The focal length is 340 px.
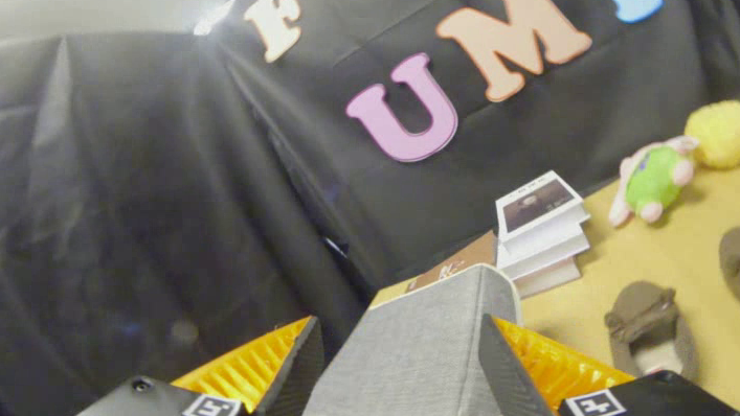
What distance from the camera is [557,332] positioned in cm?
39.9

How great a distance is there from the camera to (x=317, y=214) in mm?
1162

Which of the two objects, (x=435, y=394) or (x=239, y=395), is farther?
(x=435, y=394)

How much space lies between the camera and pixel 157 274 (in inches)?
27.41

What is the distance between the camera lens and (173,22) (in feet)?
3.72

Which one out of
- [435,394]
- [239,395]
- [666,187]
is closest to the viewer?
[239,395]

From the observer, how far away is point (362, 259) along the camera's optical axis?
3.777 ft

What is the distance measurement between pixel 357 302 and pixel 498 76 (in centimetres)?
91.3

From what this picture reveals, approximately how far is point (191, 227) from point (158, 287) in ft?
0.71

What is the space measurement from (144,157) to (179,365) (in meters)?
0.62

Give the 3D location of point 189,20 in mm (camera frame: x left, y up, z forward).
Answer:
(850, 941, 1169)

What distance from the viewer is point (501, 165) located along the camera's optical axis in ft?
3.12

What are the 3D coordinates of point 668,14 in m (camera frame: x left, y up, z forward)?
(-0.825, 0.626, 0.523)

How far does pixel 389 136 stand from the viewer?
1.07m

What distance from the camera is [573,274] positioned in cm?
48.3

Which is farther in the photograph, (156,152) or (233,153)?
(233,153)

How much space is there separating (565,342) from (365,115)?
0.94 m

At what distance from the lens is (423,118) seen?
39.44 inches

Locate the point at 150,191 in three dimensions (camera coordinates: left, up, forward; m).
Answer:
(0.583, 0.039, 0.772)

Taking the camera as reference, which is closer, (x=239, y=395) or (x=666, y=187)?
(x=239, y=395)

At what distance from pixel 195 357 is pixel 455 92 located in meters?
1.07

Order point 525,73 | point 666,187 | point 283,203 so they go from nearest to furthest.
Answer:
1. point 666,187
2. point 525,73
3. point 283,203

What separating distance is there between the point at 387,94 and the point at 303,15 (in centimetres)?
50.0
